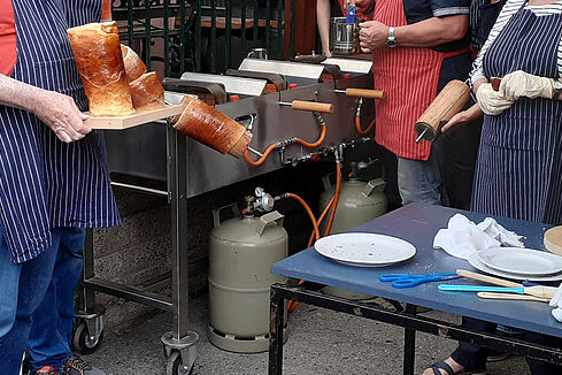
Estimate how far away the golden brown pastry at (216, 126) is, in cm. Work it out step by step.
Endpoints: (174, 117), (246, 152)
True size: about 29.3 cm
Size in pixels = sqrt((246 - 174)^2 + (152 - 117)^2) = 80 px
Focal length: about 920 px
Depth = focal length * true size / size in pixels = 920 * 29.3 / 80 = 336.9 cm
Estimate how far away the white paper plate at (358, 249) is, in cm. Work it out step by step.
Endpoints: (313, 245), (415, 253)
True size: about 27.9 cm
Size in pixels = sqrt((415 - 313)^2 + (253 - 245)^2) = 102 px
Depth = focal length * true size / size in pixels = 920 * 27.9 / 102 = 251.6 cm
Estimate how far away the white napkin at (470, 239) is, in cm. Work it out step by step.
Endpoints: (436, 233), (515, 245)
True size: about 22.3 cm
Size in pixels = sqrt((515 - 436)^2 + (245 - 233)^2) = 80 px
Depth = focal length * true size / size in pixels = 920 * 22.3 / 80 = 256.4 cm
